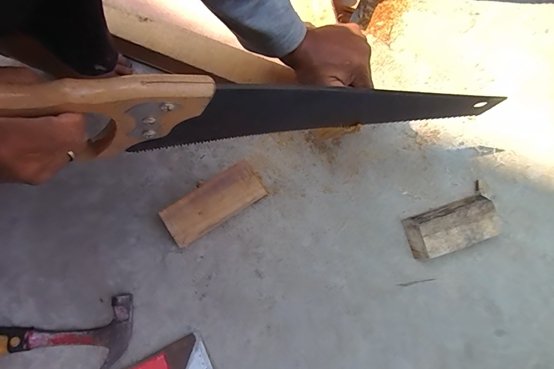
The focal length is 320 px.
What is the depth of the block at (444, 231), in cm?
44.1
